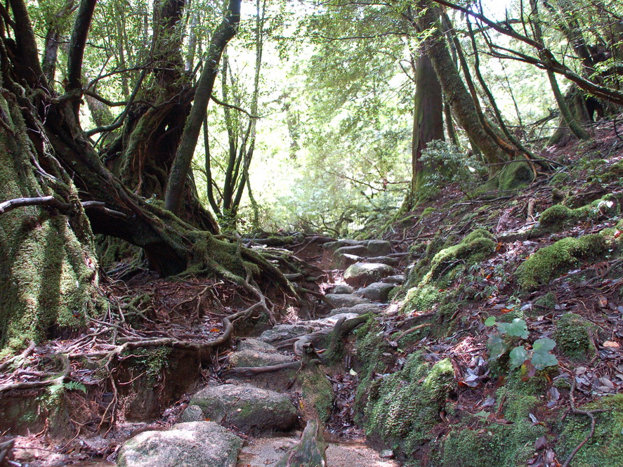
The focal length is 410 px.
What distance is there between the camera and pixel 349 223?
15674 millimetres

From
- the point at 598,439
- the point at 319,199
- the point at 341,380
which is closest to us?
the point at 598,439

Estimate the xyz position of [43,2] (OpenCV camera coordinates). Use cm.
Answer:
(-414, -357, 626)

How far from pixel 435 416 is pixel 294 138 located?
1204cm

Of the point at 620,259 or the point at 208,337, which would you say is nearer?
the point at 620,259

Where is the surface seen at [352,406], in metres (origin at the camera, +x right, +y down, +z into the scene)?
(0.37, 1.57, 3.72)

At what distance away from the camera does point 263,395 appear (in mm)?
3601

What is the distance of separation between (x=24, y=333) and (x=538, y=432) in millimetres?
3711

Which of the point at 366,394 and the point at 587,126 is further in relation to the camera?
the point at 587,126

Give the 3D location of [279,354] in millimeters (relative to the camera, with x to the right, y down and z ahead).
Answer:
(-356, 1360, 4608)

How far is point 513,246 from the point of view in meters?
4.45

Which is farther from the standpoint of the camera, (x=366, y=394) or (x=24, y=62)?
(x=24, y=62)

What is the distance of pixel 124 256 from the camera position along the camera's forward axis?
7821 mm

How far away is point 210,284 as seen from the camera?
5.92m

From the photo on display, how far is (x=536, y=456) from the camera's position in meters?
2.20

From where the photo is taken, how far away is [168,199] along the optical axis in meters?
7.05

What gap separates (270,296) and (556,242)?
13.9ft

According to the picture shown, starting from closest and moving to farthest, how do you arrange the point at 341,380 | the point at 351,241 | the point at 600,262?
1. the point at 600,262
2. the point at 341,380
3. the point at 351,241

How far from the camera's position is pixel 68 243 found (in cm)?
396

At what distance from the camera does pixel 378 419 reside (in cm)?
327

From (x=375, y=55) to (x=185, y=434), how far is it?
11532 millimetres

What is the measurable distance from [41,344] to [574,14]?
29.9 feet

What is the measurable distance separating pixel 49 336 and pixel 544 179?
22.2 ft
